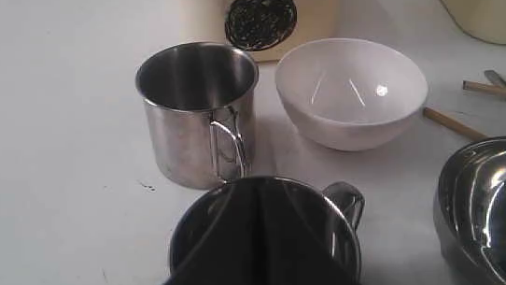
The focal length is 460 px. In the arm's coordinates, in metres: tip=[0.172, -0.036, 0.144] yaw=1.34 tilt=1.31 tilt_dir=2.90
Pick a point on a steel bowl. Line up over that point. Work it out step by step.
Steel bowl: pixel (493, 202)
Going straight down, the gripper lands: below the image
Error right in the image ≈ 0.138 m
Error up in the image ≈ 0.096 m
Image right, in the arm's axes = (cos(yaw), sin(yaw)) = (cos(1.34), sin(1.34)) = (0.229, 0.973)
Image up, in the arm's axes = (-sin(yaw), cos(yaw)) = (-0.973, 0.229)
Move = error right × image right + error up × image up = 0.138 × (0.229, 0.973) + 0.096 × (-0.973, 0.229) = (-0.062, 0.156) m
New position = tip + move = (0.172, -0.036) + (-0.062, 0.156) = (0.110, 0.120) m
Distance to move = √((-0.062)² + 0.156²) = 0.168 m
Lined up before moving (within 0.02 m)? 0.168 ≥ 0.02, so no
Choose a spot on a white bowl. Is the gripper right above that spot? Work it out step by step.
White bowl: pixel (352, 94)
Going straight down, the gripper lands: below the image
Error right in the image ≈ 0.091 m
Error up in the image ≈ 0.247 m
Image right, in the arm's axes = (cos(yaw), sin(yaw)) = (cos(1.34), sin(1.34)) = (0.229, 0.973)
Image up, in the arm's axes = (-sin(yaw), cos(yaw)) = (-0.973, 0.229)
Move = error right × image right + error up × image up = 0.091 × (0.229, 0.973) + 0.247 × (-0.973, 0.229) = (-0.219, 0.145) m
New position = tip + move = (0.172, -0.036) + (-0.219, 0.145) = (-0.047, 0.109) m
Distance to move = √((-0.219)² + 0.145²) = 0.263 m
Lined up (within 0.02 m)? 0.263 ≥ 0.02, so no
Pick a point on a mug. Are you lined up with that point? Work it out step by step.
Mug: pixel (196, 87)
Going straight down, the gripper lands: below the image
Error right in the image ≈ -0.042 m
Error up in the image ≈ 0.212 m
Image right, in the arm's axes = (cos(yaw), sin(yaw)) = (cos(1.34), sin(1.34)) = (0.229, 0.973)
Image up, in the arm's axes = (-sin(yaw), cos(yaw)) = (-0.973, 0.229)
Move = error right × image right + error up × image up = -0.042 × (0.229, 0.973) + 0.212 × (-0.973, 0.229) = (-0.216, 0.008) m
New position = tip + move = (0.172, -0.036) + (-0.216, 0.008) = (-0.044, -0.028) m
Distance to move = √((-0.216)² + 0.008²) = 0.216 m
Lined up (within 0.02 m)? 0.216 ≥ 0.02, so no
